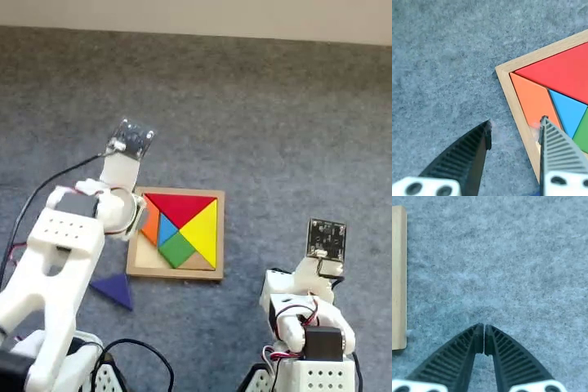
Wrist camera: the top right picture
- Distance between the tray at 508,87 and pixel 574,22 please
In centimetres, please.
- roughly 8.0 centimetres
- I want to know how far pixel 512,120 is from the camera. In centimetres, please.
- roughly 16.6 centimetres
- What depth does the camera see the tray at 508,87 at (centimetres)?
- roughly 15.9 centimetres
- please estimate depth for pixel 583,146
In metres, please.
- roughly 0.147 metres
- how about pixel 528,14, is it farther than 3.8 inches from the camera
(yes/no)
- yes
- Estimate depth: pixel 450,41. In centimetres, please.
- roughly 17.5 centimetres
